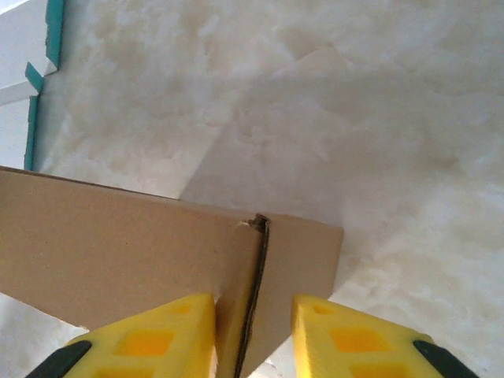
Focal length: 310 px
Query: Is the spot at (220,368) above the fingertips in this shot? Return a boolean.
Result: false
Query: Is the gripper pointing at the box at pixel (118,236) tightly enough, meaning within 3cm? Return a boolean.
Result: false
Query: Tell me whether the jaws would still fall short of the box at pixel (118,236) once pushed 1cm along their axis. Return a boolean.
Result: true
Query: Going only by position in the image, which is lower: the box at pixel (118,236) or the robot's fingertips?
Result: the robot's fingertips
